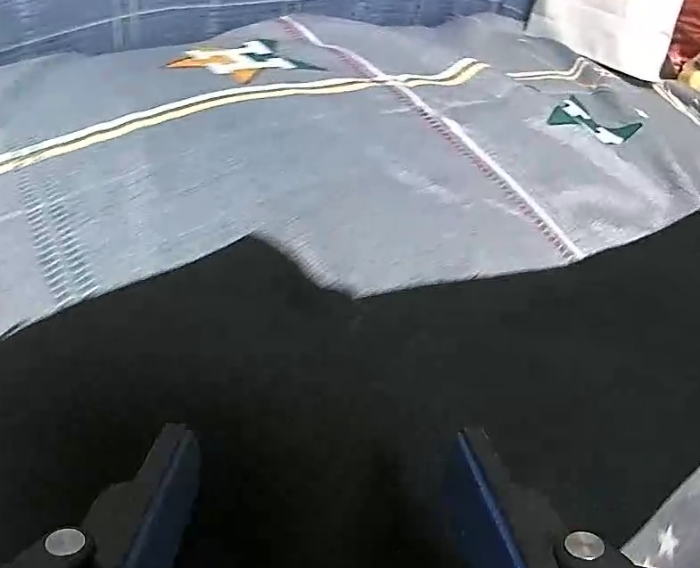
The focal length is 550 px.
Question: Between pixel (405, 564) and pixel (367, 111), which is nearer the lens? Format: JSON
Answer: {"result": "pixel (405, 564)"}

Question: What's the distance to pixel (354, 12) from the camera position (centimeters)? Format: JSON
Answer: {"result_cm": 49}

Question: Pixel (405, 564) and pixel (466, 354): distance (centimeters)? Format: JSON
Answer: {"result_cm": 8}

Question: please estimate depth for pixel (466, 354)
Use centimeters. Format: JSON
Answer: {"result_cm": 19}

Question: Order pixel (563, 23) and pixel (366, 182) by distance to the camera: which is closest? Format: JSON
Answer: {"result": "pixel (366, 182)"}

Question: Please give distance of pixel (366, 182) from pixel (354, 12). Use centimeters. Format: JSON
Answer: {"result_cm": 31}

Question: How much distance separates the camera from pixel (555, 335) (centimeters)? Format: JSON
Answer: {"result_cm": 22}

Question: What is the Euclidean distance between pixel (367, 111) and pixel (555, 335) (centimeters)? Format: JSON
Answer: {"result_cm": 18}

